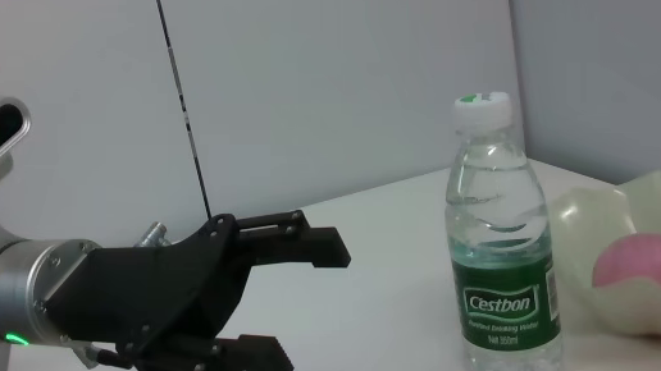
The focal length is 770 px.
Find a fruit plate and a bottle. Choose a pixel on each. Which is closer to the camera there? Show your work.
Fruit plate: at (615, 215), depth ≈ 61.6 cm
Bottle: at (507, 269), depth ≈ 44.8 cm
Comparison: 44.8 < 61.6
Answer: bottle
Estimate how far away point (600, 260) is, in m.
0.516
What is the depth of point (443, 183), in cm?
89.9
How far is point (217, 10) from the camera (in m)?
0.852
